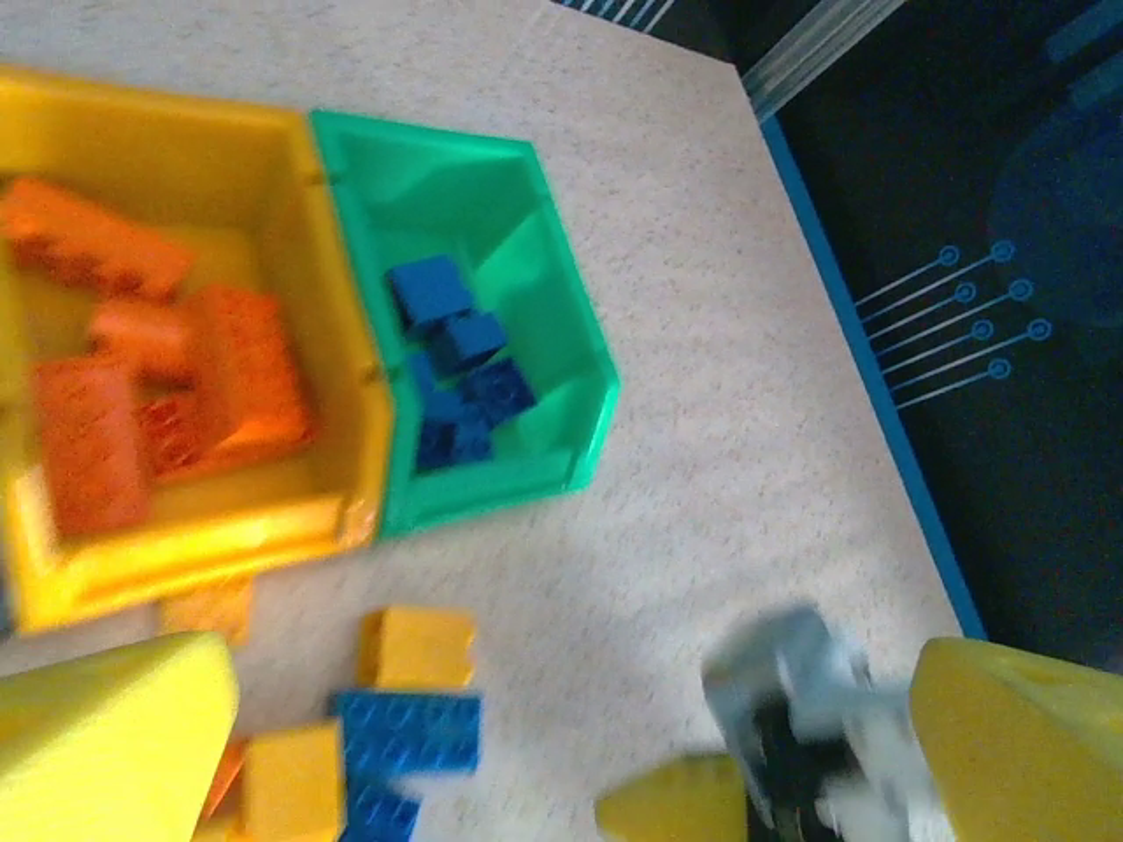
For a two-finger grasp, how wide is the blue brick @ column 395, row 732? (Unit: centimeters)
3.0 centimeters
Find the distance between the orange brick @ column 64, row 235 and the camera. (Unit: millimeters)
257 millimeters
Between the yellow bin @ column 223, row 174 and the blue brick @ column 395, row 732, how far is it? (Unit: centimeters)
24.5 centimeters
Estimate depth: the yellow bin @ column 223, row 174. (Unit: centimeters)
29.0 centimeters
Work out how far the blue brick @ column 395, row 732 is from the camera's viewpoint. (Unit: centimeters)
27.6 centimeters
